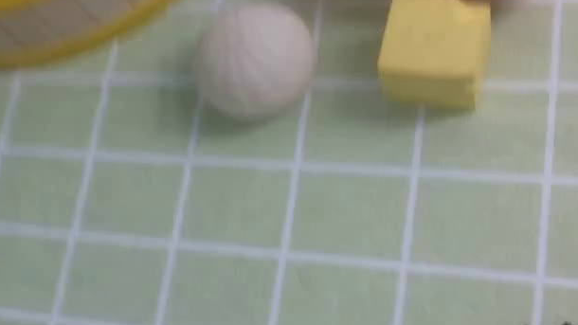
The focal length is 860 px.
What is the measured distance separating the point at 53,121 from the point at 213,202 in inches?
3.61

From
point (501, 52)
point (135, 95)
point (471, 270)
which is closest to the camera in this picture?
point (471, 270)

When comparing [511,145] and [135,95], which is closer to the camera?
[511,145]

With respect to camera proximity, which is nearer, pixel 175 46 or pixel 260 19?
pixel 260 19

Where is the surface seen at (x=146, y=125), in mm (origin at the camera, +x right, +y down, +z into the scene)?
(-63, -17, 379)

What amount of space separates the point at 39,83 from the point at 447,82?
19.2cm

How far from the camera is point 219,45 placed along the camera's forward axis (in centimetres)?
34.0

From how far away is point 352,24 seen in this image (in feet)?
1.220

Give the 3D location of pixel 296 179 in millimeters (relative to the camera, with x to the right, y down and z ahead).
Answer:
(3, 7, 354)

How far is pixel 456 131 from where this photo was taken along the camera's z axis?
0.344 metres

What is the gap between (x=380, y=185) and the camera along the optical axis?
344 mm

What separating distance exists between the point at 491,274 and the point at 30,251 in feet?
0.639

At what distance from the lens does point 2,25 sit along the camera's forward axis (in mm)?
371

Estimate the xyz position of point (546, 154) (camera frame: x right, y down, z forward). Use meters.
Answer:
(0.095, -0.003, 0.333)

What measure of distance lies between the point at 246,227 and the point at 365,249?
4.9 cm

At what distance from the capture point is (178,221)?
0.360 metres

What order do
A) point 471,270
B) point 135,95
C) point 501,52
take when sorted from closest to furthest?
1. point 471,270
2. point 501,52
3. point 135,95

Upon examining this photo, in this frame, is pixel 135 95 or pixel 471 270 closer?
pixel 471 270

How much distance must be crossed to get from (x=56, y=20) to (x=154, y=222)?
10.0 cm

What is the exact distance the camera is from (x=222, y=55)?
1.113ft

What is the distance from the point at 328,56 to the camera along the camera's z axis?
14.53 inches

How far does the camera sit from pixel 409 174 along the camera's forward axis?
1.125 feet

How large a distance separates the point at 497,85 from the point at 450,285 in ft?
0.267
